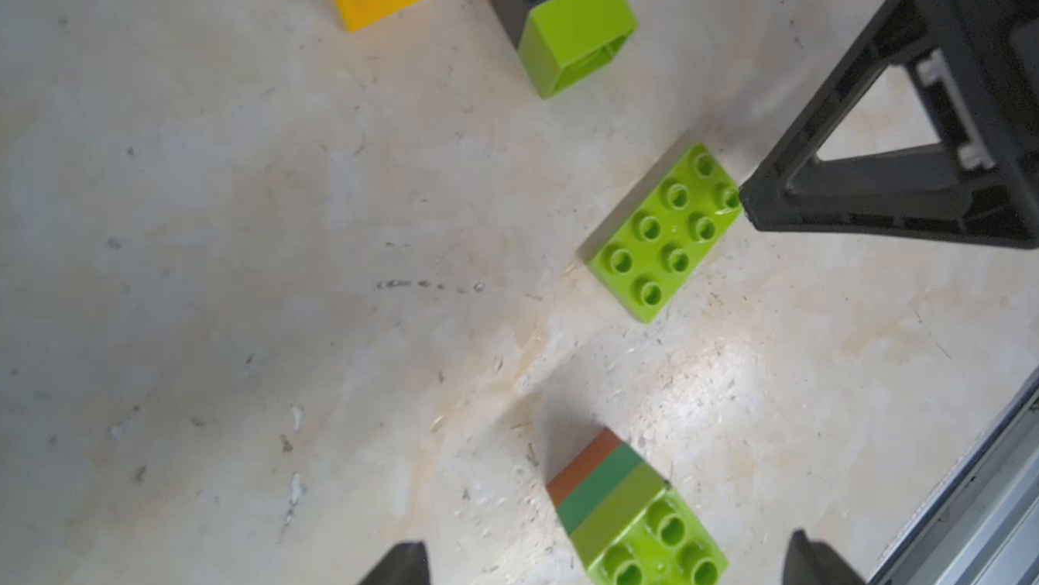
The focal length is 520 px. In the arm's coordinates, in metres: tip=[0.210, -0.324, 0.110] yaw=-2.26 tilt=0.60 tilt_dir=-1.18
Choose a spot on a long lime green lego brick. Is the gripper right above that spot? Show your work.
Long lime green lego brick: pixel (648, 259)
Where the gripper would land: (515, 429)
Offset right in the image ≈ 0.047 m
Offset up in the image ≈ 0.057 m
Image right, in the arm's axes = (cos(yaw), sin(yaw)) = (cos(-2.26), sin(-2.26)) = (-0.636, -0.772)
Image up, in the arm's axes = (-sin(yaw), cos(yaw)) = (0.772, -0.636)
Move = offset right · image right + offset up · image up = 0.047 · (-0.636, -0.772) + 0.057 · (0.772, -0.636) = (0.014, -0.073) m
Goal = tip + move = (0.210, -0.324) + (0.014, -0.073) = (0.224, -0.397) m
Length of the move = √(0.014² + (-0.073)²) = 0.074 m
Lined up (within 0.02 m)? 0.074 ≥ 0.02, so no
